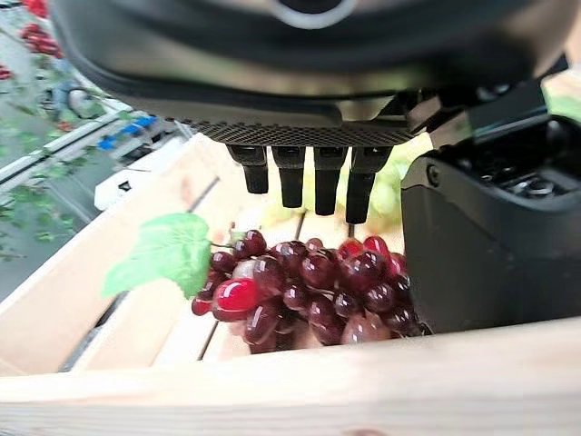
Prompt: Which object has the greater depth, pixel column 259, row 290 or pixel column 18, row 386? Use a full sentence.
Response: Between pixel column 259, row 290 and pixel column 18, row 386, the one lying at greater depth is pixel column 259, row 290.

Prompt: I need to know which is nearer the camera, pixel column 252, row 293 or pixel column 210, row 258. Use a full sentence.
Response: Of pixel column 210, row 258 and pixel column 252, row 293, the one nearer the lens is pixel column 252, row 293.

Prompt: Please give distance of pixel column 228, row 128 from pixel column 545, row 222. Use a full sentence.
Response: The distance of pixel column 228, row 128 from pixel column 545, row 222 is about 0.075 metres.

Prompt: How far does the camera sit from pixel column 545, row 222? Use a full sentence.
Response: The range from the camera to pixel column 545, row 222 is 0.052 metres.

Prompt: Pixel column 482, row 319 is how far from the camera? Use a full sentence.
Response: From the lens, pixel column 482, row 319 is about 0.070 metres away.

